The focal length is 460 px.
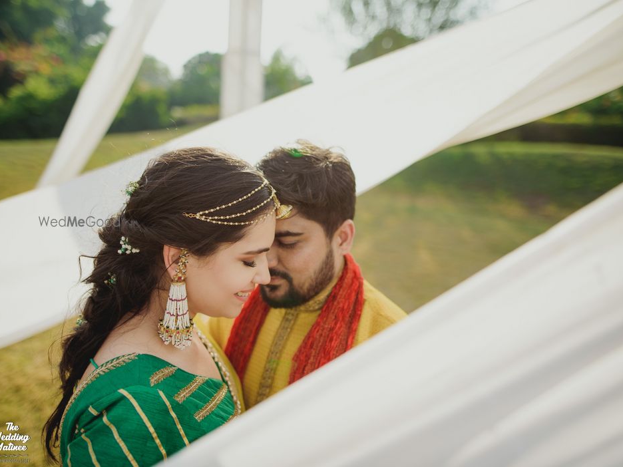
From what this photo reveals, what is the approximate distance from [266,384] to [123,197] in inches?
34.8

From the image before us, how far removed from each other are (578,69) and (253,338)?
5.19 feet

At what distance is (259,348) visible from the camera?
190cm

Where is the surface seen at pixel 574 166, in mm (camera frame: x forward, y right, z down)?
(10212, 5907, -1499)

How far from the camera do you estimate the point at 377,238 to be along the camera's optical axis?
7.34 meters

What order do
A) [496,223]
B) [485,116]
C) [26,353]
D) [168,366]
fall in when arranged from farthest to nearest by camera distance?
1. [496,223]
2. [26,353]
3. [485,116]
4. [168,366]

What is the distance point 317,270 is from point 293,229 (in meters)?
0.20

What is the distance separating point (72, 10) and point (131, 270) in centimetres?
2131

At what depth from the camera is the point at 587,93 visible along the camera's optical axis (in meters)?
1.75

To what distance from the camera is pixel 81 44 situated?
1725 cm

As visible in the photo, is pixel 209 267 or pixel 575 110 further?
pixel 575 110

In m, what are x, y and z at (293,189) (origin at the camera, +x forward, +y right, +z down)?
(1.76, -0.07, -0.17)

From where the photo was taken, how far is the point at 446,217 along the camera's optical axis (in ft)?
28.8

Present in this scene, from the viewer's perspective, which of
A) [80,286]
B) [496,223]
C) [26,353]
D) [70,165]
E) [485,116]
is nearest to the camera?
[485,116]

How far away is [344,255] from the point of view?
1.99m

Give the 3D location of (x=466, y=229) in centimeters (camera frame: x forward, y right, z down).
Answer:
(812, 275, -8)

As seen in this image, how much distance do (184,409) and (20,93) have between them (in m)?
10.6

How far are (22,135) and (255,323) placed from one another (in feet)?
32.2

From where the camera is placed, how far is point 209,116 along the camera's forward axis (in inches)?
613

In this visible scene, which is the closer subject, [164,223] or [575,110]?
[164,223]

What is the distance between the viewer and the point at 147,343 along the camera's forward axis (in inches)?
53.9

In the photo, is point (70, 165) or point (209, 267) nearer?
point (209, 267)

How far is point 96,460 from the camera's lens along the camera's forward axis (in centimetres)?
110
